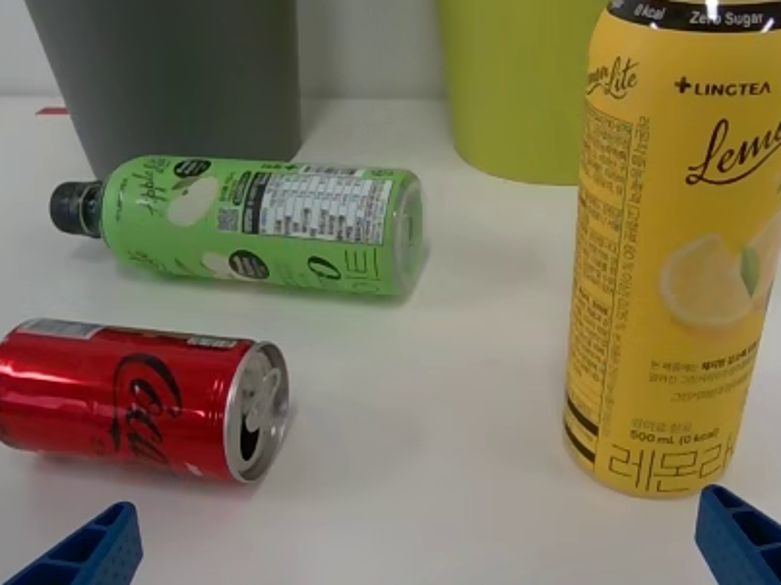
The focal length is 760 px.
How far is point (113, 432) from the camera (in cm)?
27.2
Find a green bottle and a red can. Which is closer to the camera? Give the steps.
Green bottle: pixel (272, 223), depth ≈ 37.0 cm
Red can: pixel (219, 407), depth ≈ 26.3 cm
Depths: 26.3 < 37.0
Closer to the camera: red can
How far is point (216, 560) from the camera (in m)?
0.261
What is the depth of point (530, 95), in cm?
47.1
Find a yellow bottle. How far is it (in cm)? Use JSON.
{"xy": [702, 97], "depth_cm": 19.3}
